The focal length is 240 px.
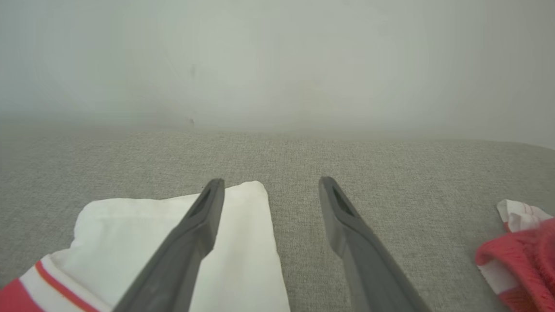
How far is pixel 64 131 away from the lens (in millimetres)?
238

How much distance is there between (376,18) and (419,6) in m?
0.05

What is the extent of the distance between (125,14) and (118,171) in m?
0.25

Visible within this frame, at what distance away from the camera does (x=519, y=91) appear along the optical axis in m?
0.33

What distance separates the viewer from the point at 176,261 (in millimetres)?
69

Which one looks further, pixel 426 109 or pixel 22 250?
pixel 426 109

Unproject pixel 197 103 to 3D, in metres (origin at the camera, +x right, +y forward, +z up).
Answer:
(-0.133, 0.406, 0.086)

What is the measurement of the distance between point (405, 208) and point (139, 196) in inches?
7.08

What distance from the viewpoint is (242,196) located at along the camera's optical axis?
160mm

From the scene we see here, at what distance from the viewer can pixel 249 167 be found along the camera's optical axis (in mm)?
185

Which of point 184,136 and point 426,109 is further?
point 426,109

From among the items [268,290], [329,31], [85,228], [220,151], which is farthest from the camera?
[329,31]

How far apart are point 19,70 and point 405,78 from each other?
0.62 m

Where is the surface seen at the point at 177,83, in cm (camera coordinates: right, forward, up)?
(-15.7, 38.6, 11.3)

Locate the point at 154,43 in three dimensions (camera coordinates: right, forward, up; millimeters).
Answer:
(-172, 348, 158)

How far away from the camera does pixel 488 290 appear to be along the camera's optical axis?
0.357ft

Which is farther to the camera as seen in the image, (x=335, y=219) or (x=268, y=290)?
(x=268, y=290)

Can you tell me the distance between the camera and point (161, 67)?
0.37 metres

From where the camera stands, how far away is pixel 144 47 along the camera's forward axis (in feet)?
1.16

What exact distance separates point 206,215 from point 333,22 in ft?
1.00

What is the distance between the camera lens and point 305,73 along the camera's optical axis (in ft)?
1.16

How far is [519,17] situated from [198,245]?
0.42m

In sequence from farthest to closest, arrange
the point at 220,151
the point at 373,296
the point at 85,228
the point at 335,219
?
the point at 220,151 > the point at 85,228 > the point at 335,219 > the point at 373,296
